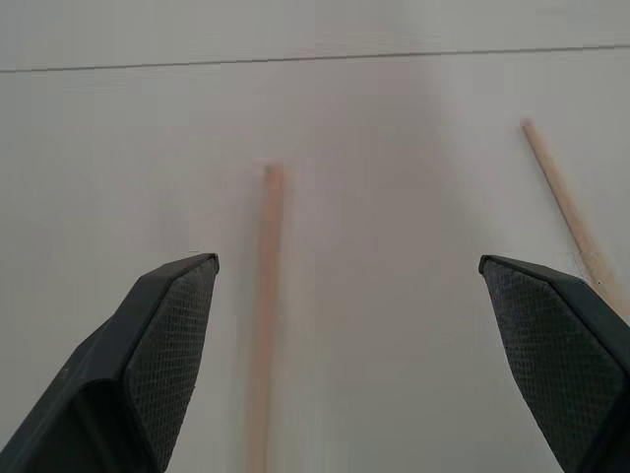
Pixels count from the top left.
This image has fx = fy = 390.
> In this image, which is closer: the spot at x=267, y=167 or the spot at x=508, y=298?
spot at x=508, y=298
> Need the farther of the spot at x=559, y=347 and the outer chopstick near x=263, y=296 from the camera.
outer chopstick near x=263, y=296
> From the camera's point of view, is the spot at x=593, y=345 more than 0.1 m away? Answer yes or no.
No.
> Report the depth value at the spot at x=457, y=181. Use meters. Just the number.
0.166
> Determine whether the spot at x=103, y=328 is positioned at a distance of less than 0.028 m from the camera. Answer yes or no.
No.
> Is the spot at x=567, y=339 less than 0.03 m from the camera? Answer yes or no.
No.
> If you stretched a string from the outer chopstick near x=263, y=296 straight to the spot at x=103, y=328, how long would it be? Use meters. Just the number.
0.087
